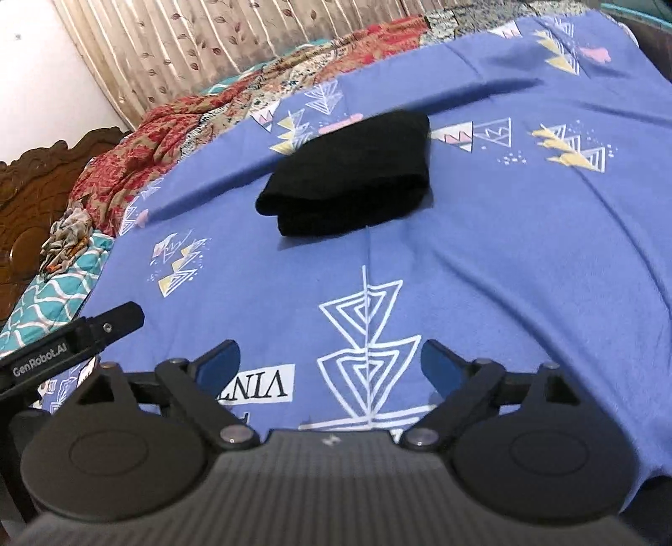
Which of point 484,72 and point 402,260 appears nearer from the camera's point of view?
point 402,260

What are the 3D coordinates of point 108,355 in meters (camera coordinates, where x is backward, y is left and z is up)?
(-0.358, 0.323, -0.120)

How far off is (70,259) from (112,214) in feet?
0.58

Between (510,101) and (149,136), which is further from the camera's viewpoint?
(149,136)

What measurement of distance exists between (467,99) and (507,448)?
0.51m

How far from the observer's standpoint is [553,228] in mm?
207

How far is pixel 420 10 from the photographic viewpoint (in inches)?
33.93

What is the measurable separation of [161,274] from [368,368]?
38.3cm

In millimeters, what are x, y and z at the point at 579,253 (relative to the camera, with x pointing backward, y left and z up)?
(-181, -184, 14)

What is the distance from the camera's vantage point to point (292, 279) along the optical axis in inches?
12.11

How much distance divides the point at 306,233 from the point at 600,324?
290 mm

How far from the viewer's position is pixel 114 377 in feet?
0.23

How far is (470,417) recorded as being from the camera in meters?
0.06

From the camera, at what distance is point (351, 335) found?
231 millimetres

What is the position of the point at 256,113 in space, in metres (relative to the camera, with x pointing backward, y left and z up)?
(-0.568, 0.153, 0.324)

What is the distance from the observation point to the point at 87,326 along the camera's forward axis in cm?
13.6

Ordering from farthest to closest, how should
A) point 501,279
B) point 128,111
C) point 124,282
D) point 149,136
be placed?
point 128,111, point 149,136, point 124,282, point 501,279

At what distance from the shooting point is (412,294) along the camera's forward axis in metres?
0.23

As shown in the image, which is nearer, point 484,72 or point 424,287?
point 424,287

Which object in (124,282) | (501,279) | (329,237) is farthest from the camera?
(124,282)

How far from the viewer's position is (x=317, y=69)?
23.07 inches

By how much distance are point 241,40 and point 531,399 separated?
4.322 ft

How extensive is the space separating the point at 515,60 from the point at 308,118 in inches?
15.67
